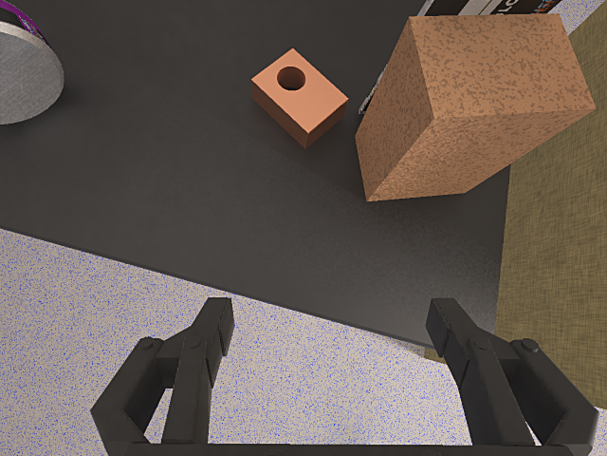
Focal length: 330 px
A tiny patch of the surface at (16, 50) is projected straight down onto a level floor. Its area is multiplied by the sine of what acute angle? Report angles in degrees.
0
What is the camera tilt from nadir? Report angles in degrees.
16
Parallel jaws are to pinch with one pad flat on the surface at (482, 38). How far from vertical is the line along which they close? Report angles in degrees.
0
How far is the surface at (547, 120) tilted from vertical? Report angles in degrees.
0
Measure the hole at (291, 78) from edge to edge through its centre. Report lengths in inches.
0.9
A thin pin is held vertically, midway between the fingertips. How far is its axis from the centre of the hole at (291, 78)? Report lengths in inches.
7.2
